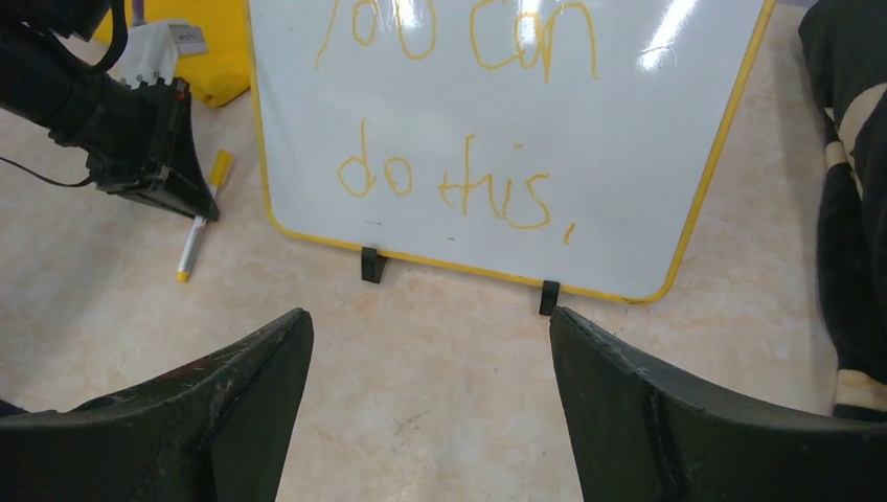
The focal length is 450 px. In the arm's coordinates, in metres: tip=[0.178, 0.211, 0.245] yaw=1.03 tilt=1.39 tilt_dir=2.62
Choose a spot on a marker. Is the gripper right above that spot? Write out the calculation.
Marker: pixel (223, 159)
Where the gripper would land: (457, 431)
Error right in the image ~ -0.244 m
Error up in the image ~ 0.268 m
Image right, in the arm's axes = (cos(yaw), sin(yaw)) = (cos(1.03), sin(1.03)) = (0.515, 0.857)
Image up, in the arm's axes = (-sin(yaw), cos(yaw)) = (-0.857, 0.515)
Move = error right * image right + error up * image up = -0.244 * (0.515, 0.857) + 0.268 * (-0.857, 0.515) = (-0.355, -0.071) m
New position = tip + move = (0.178, 0.211) + (-0.355, -0.071) = (-0.177, 0.140) m
Length of the move = sqrt((-0.355)**2 + (-0.071)**2) = 0.362 m
Lined up (within 0.02 m)? 0.362 >= 0.02, so no
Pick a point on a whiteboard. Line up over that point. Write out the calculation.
Whiteboard: pixel (494, 131)
Where the gripper would land: (457, 431)
Error right in the image ~ 0.033 m
Error up in the image ~ 0.184 m
Image right, in the arm's axes = (cos(yaw), sin(yaw)) = (cos(1.03), sin(1.03)) = (0.515, 0.857)
Image up, in the arm's axes = (-sin(yaw), cos(yaw)) = (-0.857, 0.515)
Move = error right * image right + error up * image up = 0.033 * (0.515, 0.857) + 0.184 * (-0.857, 0.515) = (-0.141, 0.123) m
New position = tip + move = (0.178, 0.211) + (-0.141, 0.123) = (0.037, 0.334) m
Length of the move = sqrt((-0.141)**2 + 0.123**2) = 0.187 m
Lined up to begin with (within 0.02 m)? 0.187 >= 0.02, so no
